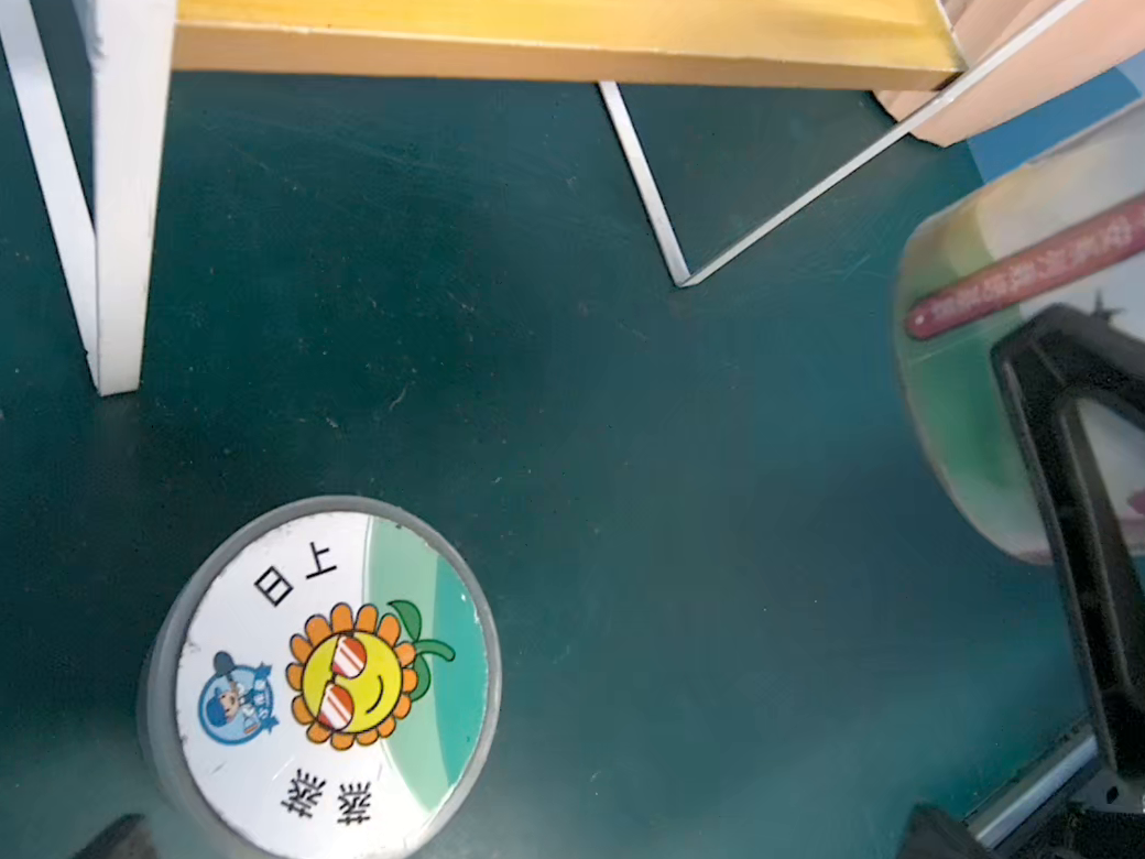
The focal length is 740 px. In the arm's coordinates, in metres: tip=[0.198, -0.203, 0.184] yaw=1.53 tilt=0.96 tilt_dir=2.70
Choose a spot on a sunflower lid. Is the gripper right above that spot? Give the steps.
Sunflower lid: pixel (319, 710)
Where the gripper would land: (341, 768)
Error right in the picture ≈ -0.006 m
Error up in the picture ≈ 0.011 m
Picture right, in the arm's axes = (cos(yaw), sin(yaw)) = (cos(1.53), sin(1.53)) = (0.041, 0.999)
Picture up, in the arm's axes = (-sin(yaw), cos(yaw)) = (-0.999, 0.041)
Move = error right × picture right + error up × picture up = -0.006 × (0.041, 0.999) + 0.011 × (-0.999, 0.041) = (-0.011, -0.006) m
Target = tip + move = (0.198, -0.203) + (-0.011, -0.006) = (0.187, -0.209) m
Length of the move = √((-0.011)² + (-0.006)²) = 0.013 m
Lined up (within 0.02 m)? 0.013 < 0.02, so yes
